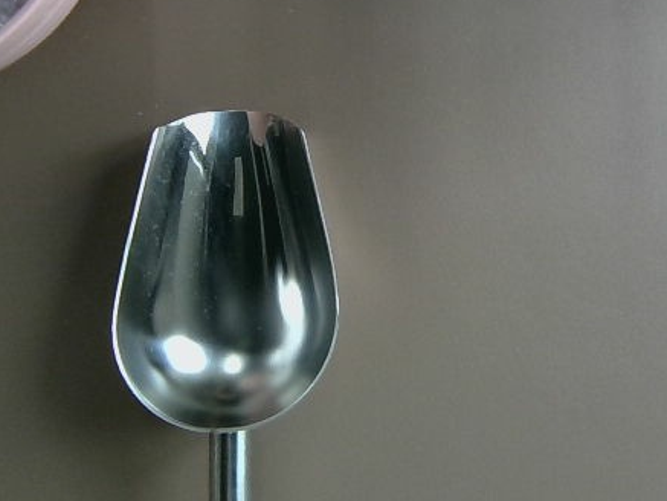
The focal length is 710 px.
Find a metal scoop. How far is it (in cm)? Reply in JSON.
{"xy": [226, 295], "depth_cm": 32.9}
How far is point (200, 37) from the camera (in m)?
0.35
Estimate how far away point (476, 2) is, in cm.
36.9
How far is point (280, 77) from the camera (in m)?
0.36
